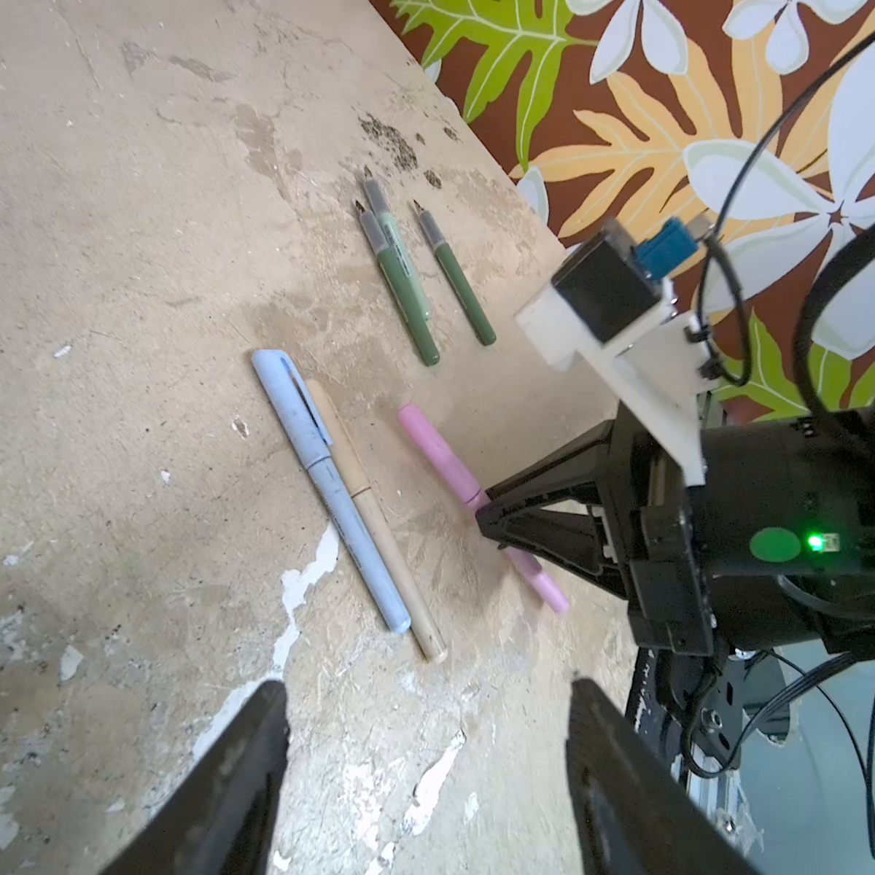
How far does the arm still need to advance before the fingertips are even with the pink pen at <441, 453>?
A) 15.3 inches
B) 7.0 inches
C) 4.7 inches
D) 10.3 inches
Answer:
B) 7.0 inches
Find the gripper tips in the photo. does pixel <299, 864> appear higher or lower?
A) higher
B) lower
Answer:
B) lower
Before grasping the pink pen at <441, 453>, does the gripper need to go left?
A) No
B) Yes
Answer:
A) No
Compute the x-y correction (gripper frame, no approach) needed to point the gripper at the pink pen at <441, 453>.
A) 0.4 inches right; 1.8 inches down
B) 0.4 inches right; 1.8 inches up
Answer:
A) 0.4 inches right; 1.8 inches down
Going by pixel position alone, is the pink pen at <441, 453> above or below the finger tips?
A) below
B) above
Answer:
B) above
